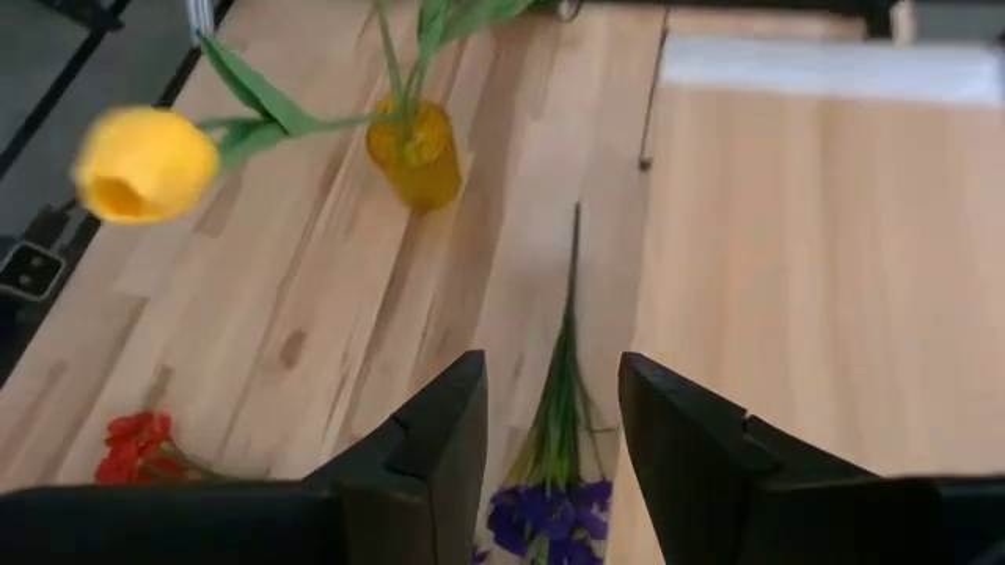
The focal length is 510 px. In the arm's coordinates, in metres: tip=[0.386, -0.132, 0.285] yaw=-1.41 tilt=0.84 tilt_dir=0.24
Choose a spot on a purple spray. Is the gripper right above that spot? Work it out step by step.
Purple spray: pixel (548, 510)
Spot straight below the gripper: (561, 489)
Offset right in the image ≈ -0.009 m
Offset up in the image ≈ -0.014 m
Image right, in the arm's axes = (cos(yaw), sin(yaw)) = (cos(-1.41), sin(-1.41)) = (0.160, -0.987)
Image up, in the arm's axes = (-sin(yaw), cos(yaw)) = (0.987, 0.160)
Move = offset right × image right + offset up × image up = -0.009 × (0.160, -0.987) + (-0.014) × (0.987, 0.160) = (-0.015, 0.007) m
Goal = tip + move = (0.386, -0.132) + (-0.015, 0.007) = (0.371, -0.125) m
Length of the move = √((-0.015)² + 0.007²) = 0.017 m
Lined up (within 0.02 m)? 0.017 < 0.02, so yes
